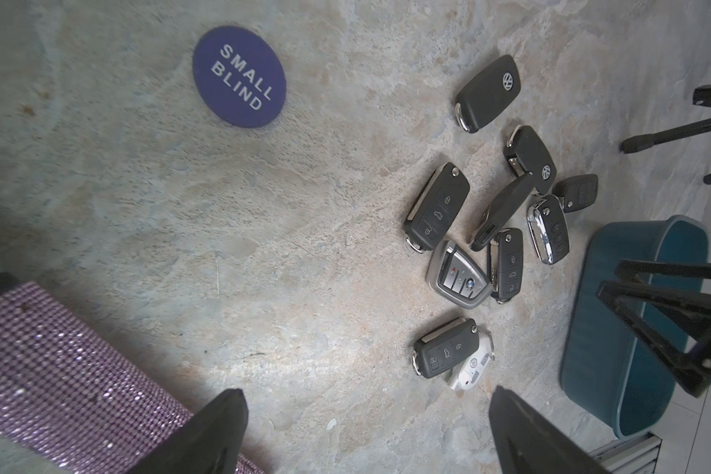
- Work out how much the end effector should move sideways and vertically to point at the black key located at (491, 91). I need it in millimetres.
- 95 millimeters to the right; 96 millimeters up
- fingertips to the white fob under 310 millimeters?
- yes
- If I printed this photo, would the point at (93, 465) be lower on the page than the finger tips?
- yes
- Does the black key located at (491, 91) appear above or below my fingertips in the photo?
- above
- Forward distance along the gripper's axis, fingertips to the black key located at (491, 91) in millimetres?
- 174 millimeters
